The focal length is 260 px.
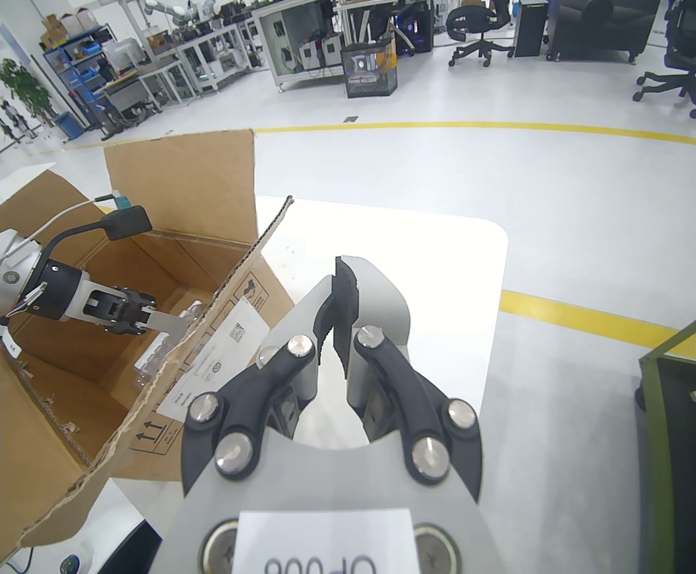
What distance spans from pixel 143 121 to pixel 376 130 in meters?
4.14

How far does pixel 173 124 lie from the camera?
11.129 ft

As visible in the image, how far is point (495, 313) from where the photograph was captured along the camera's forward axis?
34.7 centimetres

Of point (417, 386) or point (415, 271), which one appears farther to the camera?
point (415, 271)

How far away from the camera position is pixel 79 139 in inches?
164.24

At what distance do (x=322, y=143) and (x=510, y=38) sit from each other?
2.62 metres

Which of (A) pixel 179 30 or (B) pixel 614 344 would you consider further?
(A) pixel 179 30

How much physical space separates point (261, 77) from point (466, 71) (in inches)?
122.47

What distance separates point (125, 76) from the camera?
350.6cm

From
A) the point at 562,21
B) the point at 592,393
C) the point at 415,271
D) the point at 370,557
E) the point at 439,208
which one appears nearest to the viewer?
the point at 370,557

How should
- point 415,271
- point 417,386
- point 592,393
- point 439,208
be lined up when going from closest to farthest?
1. point 417,386
2. point 415,271
3. point 592,393
4. point 439,208

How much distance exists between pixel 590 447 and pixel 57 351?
3.862 ft

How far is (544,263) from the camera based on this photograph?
3.413 feet

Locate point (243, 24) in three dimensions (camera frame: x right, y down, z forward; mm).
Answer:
(-1610, -4153, 3959)

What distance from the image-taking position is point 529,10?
2127 millimetres

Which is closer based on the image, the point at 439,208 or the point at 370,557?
the point at 370,557

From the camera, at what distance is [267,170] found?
2045mm

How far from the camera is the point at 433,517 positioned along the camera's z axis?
0.152 ft

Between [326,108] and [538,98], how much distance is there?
186.5 centimetres

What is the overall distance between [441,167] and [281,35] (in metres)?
2.74

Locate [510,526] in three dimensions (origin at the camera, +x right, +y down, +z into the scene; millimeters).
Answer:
(414, 608, 571)

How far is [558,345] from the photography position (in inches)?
32.33

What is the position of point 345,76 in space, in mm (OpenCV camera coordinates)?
(39, -1993, 2486)
